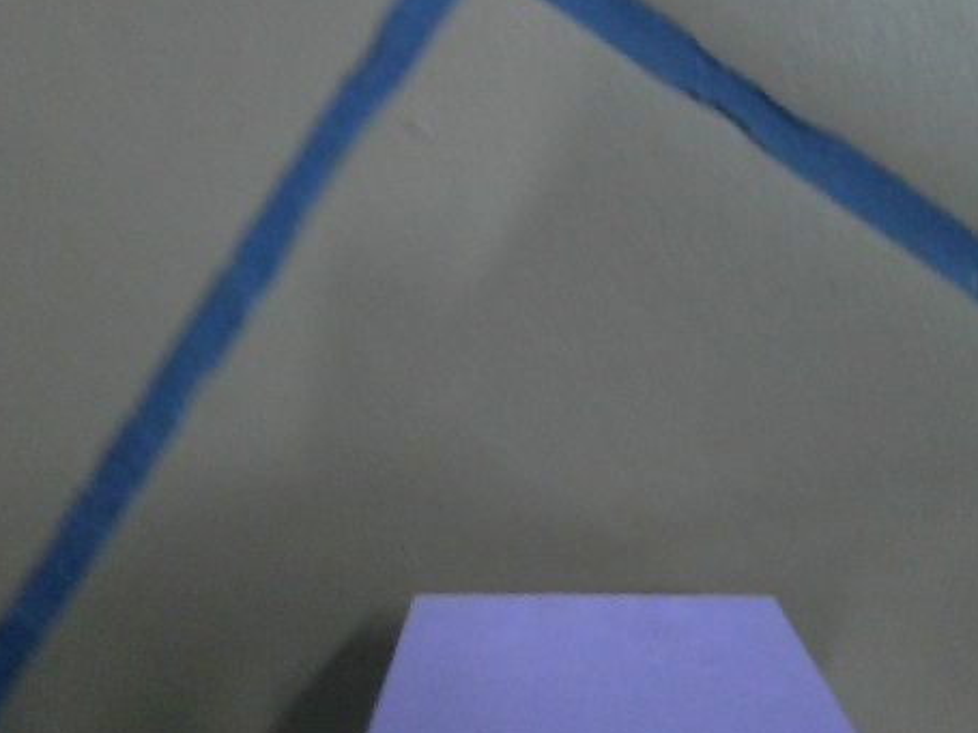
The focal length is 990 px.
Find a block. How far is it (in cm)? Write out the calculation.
Location: (523, 706)
Opposite edges: (379, 705), (837, 705)
Apparent span = 837 - 379 = 458 px
Actual span ≈ 6.2 cm
Depth = focal length × actual span / apparent span = 990 × 6.2 / 458 = 13.4 cm
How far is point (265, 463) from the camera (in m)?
0.195
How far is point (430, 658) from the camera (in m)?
0.148
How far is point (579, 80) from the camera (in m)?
0.186
